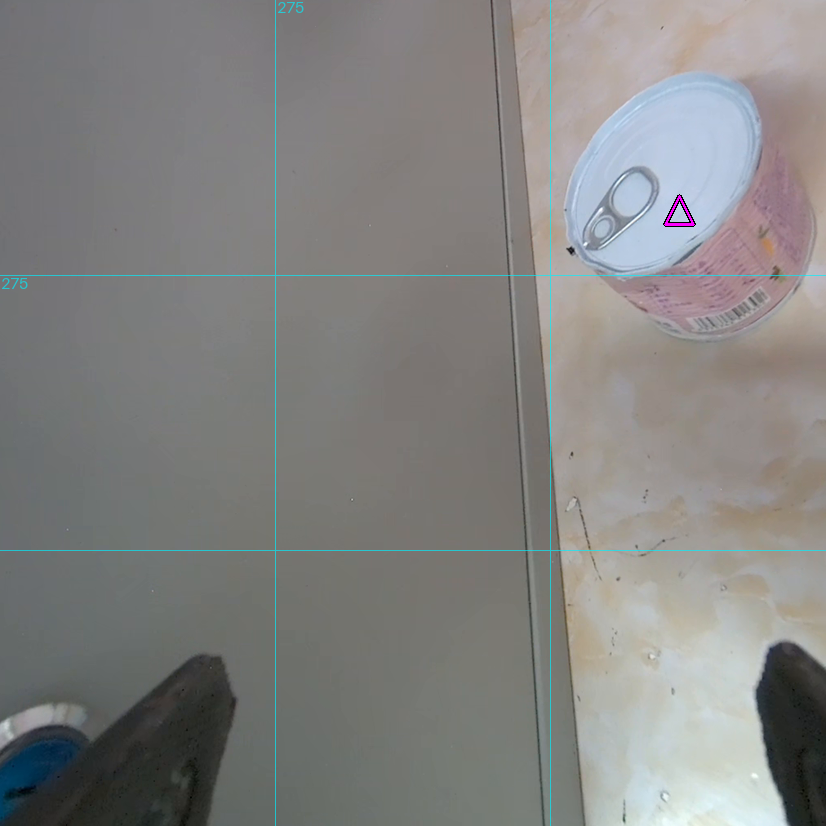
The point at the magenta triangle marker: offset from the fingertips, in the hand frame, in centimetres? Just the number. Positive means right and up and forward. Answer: (6.6, 4.7, 12.4)
